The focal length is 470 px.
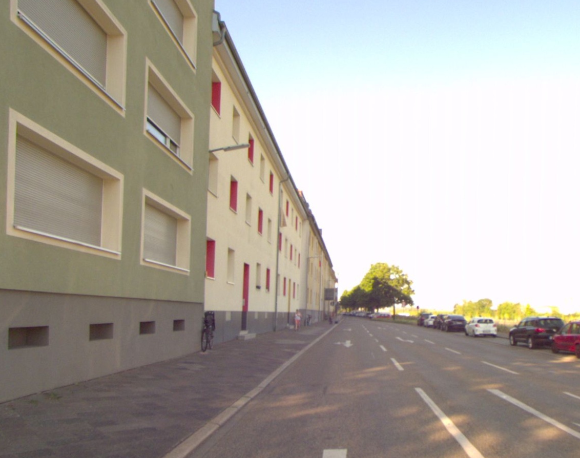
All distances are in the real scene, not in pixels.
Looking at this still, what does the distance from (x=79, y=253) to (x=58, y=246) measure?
365 mm

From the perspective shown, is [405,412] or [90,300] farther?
[90,300]

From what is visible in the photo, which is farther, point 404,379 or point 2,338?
point 404,379

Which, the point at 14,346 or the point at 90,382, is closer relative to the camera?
the point at 14,346

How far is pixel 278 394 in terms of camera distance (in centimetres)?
905

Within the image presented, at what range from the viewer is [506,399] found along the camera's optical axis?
799 cm

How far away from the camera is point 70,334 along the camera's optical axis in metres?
8.31

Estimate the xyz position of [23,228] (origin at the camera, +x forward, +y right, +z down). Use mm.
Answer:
(7857, -4029, 84)

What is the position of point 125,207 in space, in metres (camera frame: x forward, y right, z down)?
(10.28, -3.28, -0.34)

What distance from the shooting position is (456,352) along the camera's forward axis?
1806 cm

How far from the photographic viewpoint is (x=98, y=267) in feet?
30.2

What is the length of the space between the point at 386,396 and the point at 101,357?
5562 mm

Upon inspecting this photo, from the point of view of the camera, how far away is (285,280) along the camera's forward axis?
1394 inches

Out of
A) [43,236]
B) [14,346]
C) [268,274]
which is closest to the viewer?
[14,346]

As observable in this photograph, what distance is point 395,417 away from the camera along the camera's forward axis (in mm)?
6673

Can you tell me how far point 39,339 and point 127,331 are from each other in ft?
8.92

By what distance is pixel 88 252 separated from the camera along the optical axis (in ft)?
31.2

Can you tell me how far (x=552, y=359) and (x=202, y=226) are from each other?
14450 millimetres

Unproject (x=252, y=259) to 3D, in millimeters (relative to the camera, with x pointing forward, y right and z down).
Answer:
(23493, -1725, 1645)

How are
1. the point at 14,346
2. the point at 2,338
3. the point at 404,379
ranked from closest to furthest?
1. the point at 2,338
2. the point at 14,346
3. the point at 404,379

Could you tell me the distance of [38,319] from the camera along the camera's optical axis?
7.52 metres

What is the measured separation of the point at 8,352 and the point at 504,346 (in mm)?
23549

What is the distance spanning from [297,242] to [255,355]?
86.1 feet
